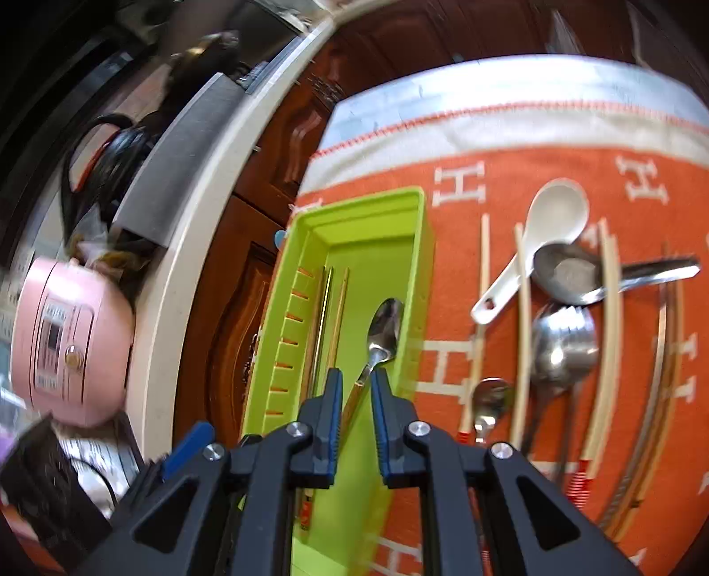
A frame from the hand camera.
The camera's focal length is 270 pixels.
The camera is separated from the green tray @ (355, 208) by 201 millimetres.
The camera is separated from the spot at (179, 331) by 252 millimetres.
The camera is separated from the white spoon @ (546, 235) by 142 millimetres.
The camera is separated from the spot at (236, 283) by 348 millimetres.
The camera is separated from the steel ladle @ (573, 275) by 126 millimetres.
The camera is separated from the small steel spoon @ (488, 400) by 131 millimetres.
